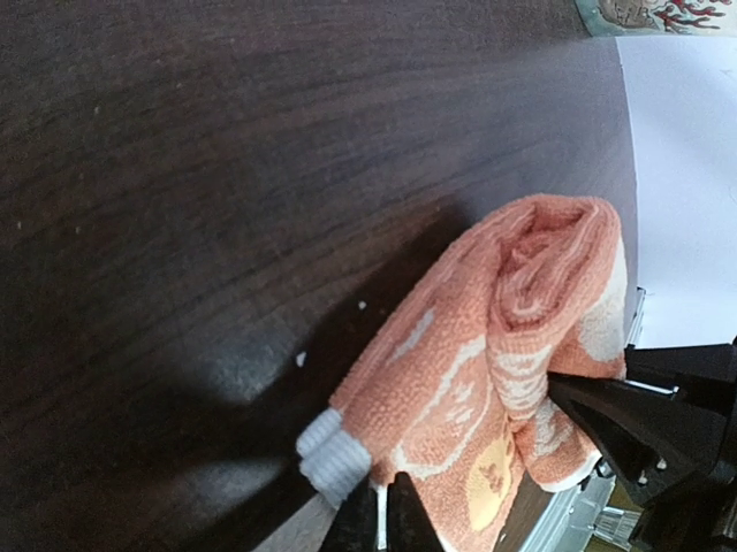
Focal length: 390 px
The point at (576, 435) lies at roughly 15.0 cm from the camera.
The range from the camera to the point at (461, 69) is 11.8 cm.
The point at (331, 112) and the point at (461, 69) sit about 6.2 cm from each other.
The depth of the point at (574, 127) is 20.2 cm.
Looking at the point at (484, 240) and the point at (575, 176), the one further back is the point at (575, 176).
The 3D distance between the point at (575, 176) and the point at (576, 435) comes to 14.8 cm.
